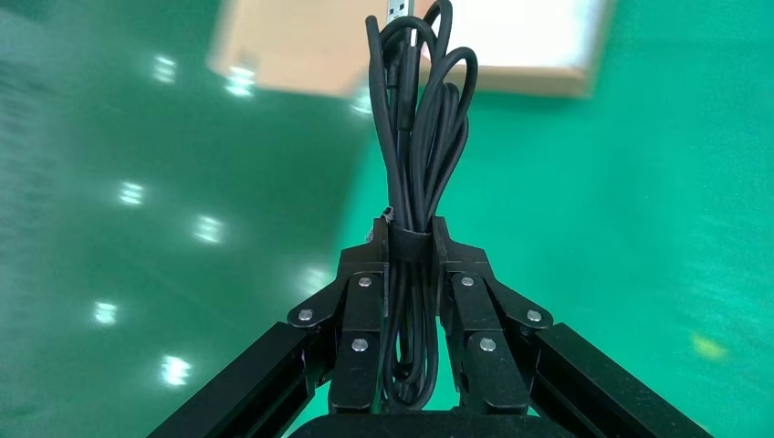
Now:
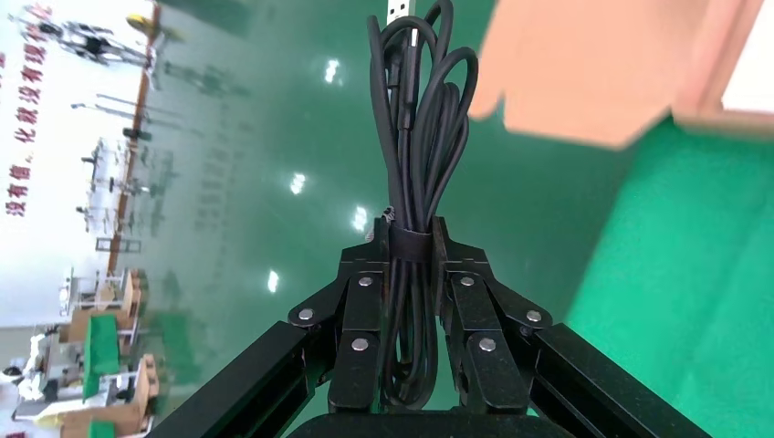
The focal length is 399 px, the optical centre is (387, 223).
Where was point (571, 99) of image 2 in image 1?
[334, 62]
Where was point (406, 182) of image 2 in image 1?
moved
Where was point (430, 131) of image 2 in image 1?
moved
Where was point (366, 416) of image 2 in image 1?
on the gripper
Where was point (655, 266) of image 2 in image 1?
hidden
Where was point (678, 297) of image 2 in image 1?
hidden
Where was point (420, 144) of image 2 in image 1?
moved
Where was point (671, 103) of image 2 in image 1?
hidden
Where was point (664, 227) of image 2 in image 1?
hidden
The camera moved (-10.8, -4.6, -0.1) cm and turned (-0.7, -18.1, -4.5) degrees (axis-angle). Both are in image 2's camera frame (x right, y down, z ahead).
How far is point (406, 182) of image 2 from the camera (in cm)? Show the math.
Same point in image 1: it moved, so can't triangulate
Estimated depth: about 15.5 cm
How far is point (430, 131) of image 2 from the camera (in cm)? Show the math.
Same point in image 1: it moved, so can't triangulate
Estimated depth: about 15.3 cm
